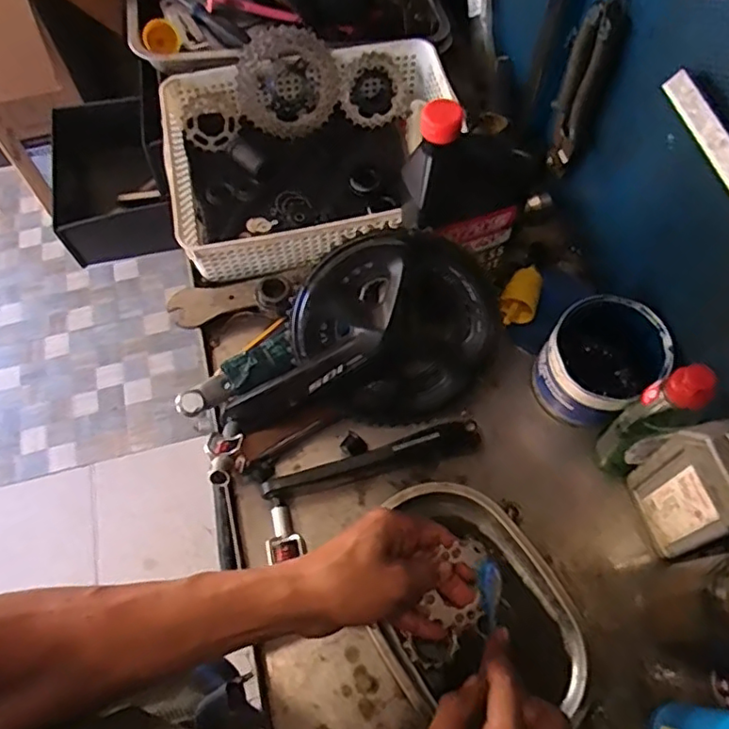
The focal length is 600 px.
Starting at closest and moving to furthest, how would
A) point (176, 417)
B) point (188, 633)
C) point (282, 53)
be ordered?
1. point (188, 633)
2. point (282, 53)
3. point (176, 417)

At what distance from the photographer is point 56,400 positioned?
1552 millimetres

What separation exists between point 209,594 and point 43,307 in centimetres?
156.5

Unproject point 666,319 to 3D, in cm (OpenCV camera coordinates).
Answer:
(27.0, -4.0, 53.8)

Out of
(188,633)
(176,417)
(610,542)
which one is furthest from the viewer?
(176,417)

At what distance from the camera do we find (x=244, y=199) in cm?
71.1

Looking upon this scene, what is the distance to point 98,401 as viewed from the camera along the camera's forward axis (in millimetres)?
1549

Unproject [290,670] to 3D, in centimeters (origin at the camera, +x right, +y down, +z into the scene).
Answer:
(-6.2, 25.8, 50.9)

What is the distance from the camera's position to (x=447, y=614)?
0.455 meters

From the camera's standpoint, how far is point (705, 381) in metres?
0.444

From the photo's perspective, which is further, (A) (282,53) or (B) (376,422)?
(A) (282,53)

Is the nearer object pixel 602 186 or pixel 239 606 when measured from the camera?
pixel 239 606

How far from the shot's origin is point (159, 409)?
5.024 feet

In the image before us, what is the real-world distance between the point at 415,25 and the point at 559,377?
1.683 feet

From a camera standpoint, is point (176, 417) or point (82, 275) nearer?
point (176, 417)

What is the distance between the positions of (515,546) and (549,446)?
0.355 feet

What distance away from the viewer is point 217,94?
715mm

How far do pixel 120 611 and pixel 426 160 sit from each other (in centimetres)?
38.2

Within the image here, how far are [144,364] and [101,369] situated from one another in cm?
11.4

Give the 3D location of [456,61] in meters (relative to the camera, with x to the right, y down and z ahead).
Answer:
(0.125, -0.412, 0.818)

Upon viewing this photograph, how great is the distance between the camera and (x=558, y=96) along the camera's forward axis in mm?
604

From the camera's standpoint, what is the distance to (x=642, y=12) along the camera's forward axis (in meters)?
0.477

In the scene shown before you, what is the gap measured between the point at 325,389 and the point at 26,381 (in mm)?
1319
